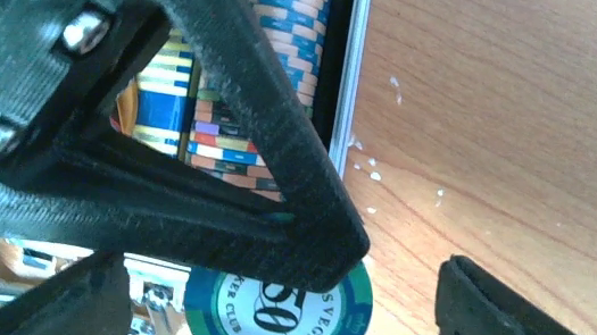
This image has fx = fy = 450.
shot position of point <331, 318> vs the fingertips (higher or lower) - lower
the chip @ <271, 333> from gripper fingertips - 0.014 m
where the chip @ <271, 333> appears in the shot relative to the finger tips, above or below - below
